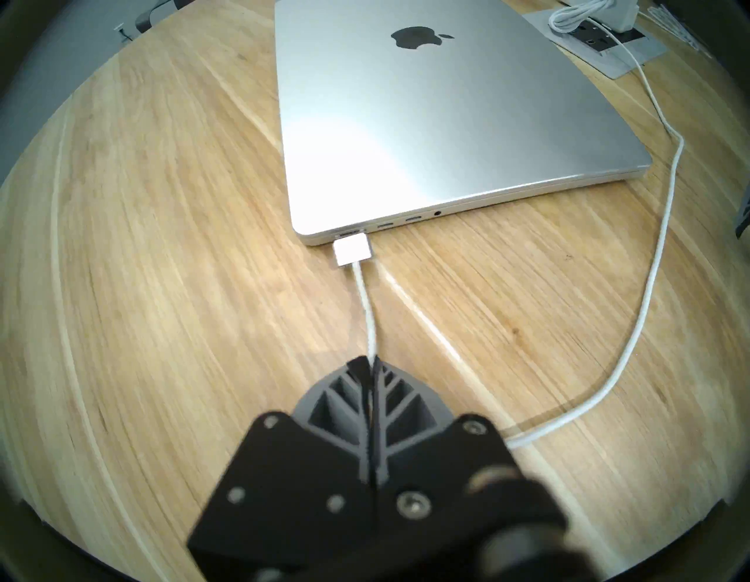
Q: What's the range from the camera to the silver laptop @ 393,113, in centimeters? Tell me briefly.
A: About 16.2 cm from the camera.
